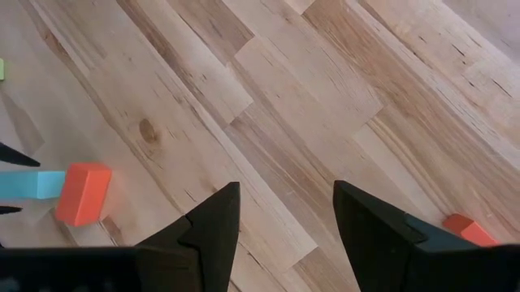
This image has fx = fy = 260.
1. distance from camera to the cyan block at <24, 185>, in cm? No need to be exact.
Its depth is about 29 centimetres.
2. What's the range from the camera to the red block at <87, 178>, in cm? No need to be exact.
Roughly 27 centimetres from the viewpoint.
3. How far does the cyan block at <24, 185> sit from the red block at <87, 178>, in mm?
Around 82 millimetres, point to point.
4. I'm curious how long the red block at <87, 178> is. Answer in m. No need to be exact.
My estimate is 0.07 metres.
